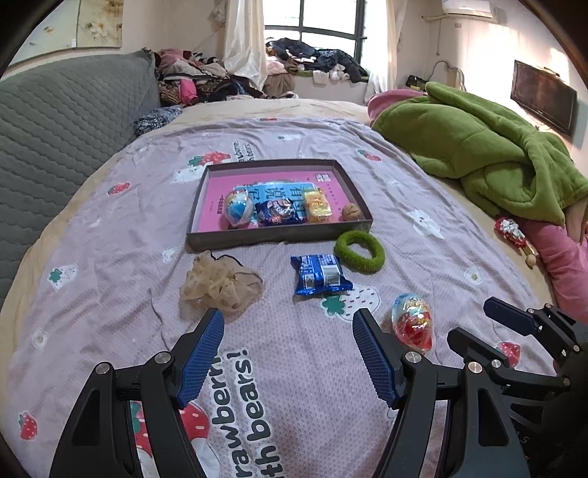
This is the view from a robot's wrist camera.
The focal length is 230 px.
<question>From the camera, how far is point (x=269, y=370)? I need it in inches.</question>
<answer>That's 8.1 in.</answer>
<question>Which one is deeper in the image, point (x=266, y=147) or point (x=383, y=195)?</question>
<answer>I think point (x=266, y=147).</answer>
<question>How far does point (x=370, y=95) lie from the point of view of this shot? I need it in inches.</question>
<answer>Close to 88.9 in.</answer>
